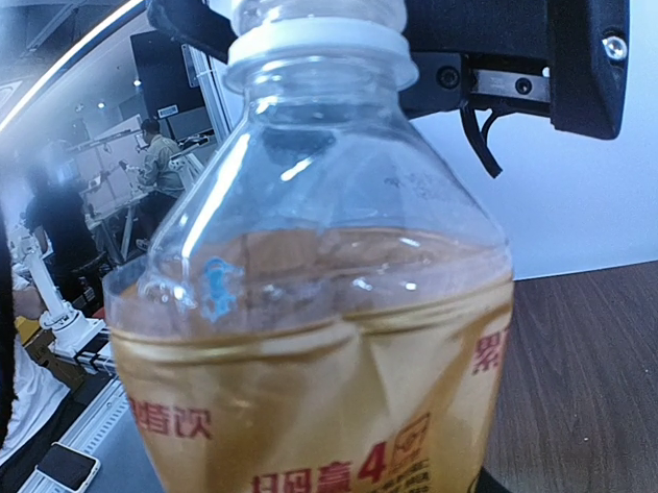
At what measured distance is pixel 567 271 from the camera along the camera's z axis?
632 mm

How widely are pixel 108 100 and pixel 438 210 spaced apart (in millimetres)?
4135

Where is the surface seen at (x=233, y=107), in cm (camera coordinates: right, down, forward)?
(-19.7, -28.4, 67.0)

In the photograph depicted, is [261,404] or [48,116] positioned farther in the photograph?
[48,116]

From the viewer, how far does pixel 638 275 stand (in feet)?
1.640

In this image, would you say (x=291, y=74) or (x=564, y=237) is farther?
(x=564, y=237)

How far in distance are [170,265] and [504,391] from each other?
19.37 inches

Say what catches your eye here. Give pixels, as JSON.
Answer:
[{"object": "bottle", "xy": [317, 310]}]

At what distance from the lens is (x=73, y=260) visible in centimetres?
245.1

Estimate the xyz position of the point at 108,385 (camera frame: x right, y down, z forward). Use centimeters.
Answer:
(-48.8, 30.7, 63.9)

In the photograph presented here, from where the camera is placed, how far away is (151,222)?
135.94 inches

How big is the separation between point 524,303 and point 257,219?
0.630 meters

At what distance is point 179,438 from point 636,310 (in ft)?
2.205

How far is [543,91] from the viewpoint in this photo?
0.312 ft

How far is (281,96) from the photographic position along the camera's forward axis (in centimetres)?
6.2

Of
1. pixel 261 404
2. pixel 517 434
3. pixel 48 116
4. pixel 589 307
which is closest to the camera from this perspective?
pixel 261 404

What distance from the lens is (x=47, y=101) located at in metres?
2.776

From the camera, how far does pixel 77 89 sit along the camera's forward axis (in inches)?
114.26
